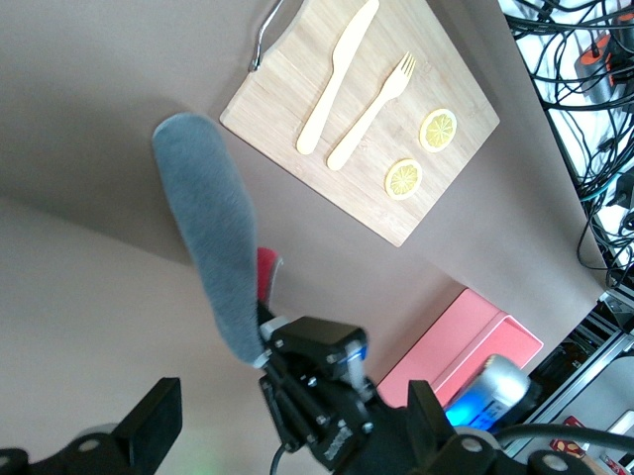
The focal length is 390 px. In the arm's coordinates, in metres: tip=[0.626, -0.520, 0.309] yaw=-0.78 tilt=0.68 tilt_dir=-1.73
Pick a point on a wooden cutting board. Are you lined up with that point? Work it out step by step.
Wooden cutting board: at (267, 113)
Going straight down, the gripper lands at: (180, 148)
Gap right in the image ≈ 0.100 m
Gap up in the image ≈ 0.015 m
Image right, in the arm's axes = (cos(yaw), sin(yaw)) = (cos(-0.78), sin(-0.78)) = (0.711, -0.703)
Image up, in the arm's axes = (-sin(yaw), cos(yaw)) = (0.703, 0.711)
Move = gap right × image right + gap up × image up = 0.100 × (0.711, -0.703) + 0.015 × (0.703, 0.711) = (0.082, -0.060) m
Target = tip + move = (0.626, -0.520) + (0.082, -0.060) = (0.708, -0.580) m
Distance to move = √(0.082² + (-0.060)²) = 0.102 m
Lined up (within 0.02 m)? 0.102 ≥ 0.02, so no
